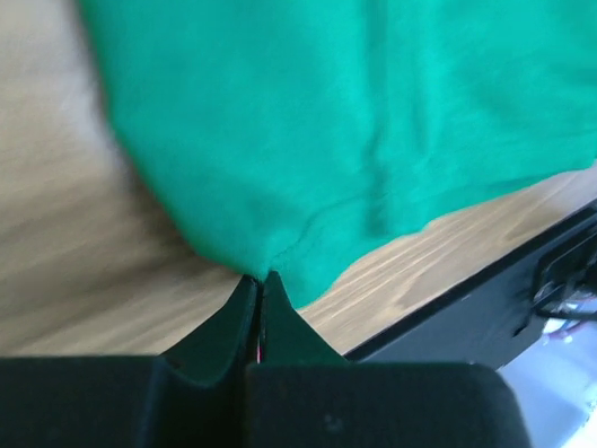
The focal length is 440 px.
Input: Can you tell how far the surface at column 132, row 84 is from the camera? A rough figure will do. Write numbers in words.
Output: Twelve centimetres
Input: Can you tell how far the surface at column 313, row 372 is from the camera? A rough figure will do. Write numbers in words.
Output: Three centimetres
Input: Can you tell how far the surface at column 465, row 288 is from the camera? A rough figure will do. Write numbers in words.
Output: Thirty-one centimetres
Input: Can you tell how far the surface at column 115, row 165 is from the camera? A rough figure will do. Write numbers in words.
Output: Thirteen centimetres
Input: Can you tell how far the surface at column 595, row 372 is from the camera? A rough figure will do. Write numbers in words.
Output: Seventy-three centimetres
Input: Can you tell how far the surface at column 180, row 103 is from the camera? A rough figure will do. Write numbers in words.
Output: Thirteen centimetres
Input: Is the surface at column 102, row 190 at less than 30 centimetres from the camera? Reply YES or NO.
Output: YES
